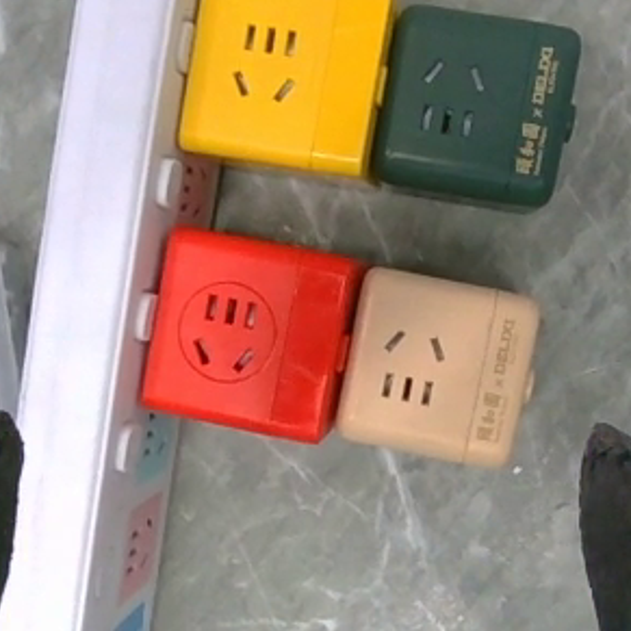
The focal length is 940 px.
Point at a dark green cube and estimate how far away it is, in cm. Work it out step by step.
Pixel: (478, 116)
Edges: (386, 94), (574, 123)
Span in the image = √((574 - 386)² + (123 - 94)²) = 190 px
Physical span ≈ 5.9 cm
Depth = focal length · physical span / span in the image = 940 · 5.9 / 190 = 29.2 cm
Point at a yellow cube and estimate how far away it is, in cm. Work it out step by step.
Pixel: (291, 29)
Edges: (192, 55), (381, 82)
Span in the image = √((381 - 192)² + (82 - 55)²) = 191 px
Physical span ≈ 5.9 cm
Depth = focal length · physical span / span in the image = 940 · 5.9 / 191 = 29.0 cm
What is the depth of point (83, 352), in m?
0.279
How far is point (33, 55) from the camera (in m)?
0.352
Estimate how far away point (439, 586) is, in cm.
36.2
